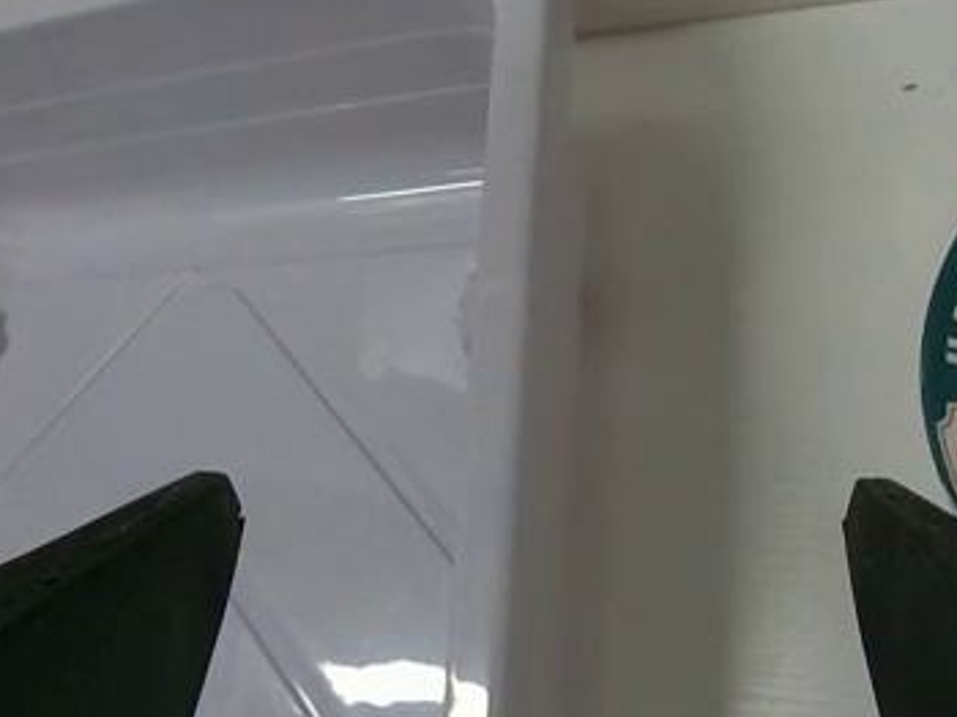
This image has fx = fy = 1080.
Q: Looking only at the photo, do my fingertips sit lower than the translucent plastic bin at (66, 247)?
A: Yes.
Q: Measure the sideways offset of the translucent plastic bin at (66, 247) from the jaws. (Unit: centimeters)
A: About 22.7 centimeters left.
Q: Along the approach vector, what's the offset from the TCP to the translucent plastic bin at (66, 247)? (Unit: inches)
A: 10.5 inches more.
